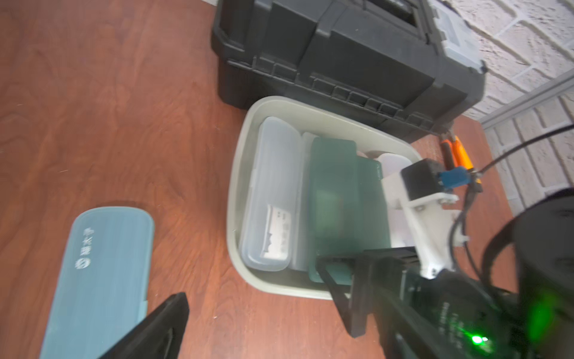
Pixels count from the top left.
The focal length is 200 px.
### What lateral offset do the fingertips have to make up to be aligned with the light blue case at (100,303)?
Left: 18.4 cm.

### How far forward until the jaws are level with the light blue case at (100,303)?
6.8 cm.

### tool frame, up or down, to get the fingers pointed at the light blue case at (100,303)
Down.

